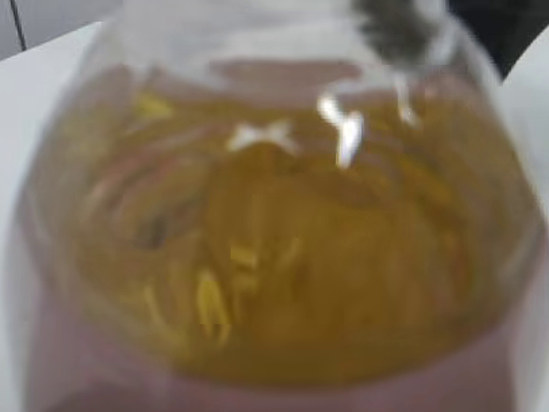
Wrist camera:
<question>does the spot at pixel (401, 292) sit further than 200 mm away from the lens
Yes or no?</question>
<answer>Yes.</answer>
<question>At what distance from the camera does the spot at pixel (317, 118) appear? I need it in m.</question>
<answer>About 0.375 m.</answer>
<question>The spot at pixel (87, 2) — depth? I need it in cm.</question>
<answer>About 58.1 cm.</answer>
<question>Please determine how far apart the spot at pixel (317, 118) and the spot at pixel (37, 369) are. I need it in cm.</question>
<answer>About 20.0 cm.</answer>
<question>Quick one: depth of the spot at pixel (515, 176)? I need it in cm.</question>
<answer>About 35.4 cm.</answer>
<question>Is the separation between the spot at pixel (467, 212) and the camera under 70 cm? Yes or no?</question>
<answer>Yes.</answer>
